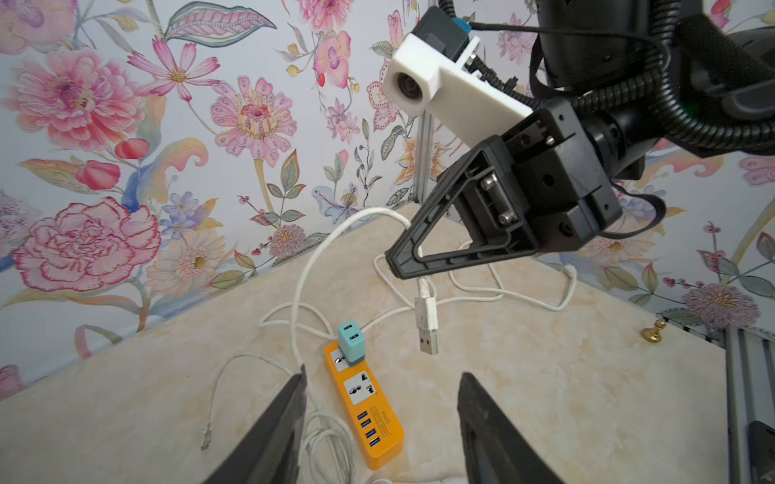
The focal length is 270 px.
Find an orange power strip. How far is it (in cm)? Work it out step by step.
Position in the image: (375, 424)
Endpoints: (345, 410), (383, 393)
Apparent size = sqrt((383 - 345)^2 + (410 - 393)^2) = 42 px
Real size: about 5.2 cm
Depth = focal length * real size / apparent size = 270 * 5.2 / 42 = 33.4 cm
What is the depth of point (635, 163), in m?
0.173
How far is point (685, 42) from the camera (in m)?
0.144
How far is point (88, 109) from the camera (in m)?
0.351
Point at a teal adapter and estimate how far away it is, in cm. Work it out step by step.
Position in the image: (351, 338)
Endpoints: (343, 324), (360, 361)
Apparent size = sqrt((360 - 343)^2 + (361 - 324)^2) = 41 px
Real size: about 5.5 cm
Depth = focal length * real size / apparent size = 270 * 5.5 / 41 = 36.2 cm
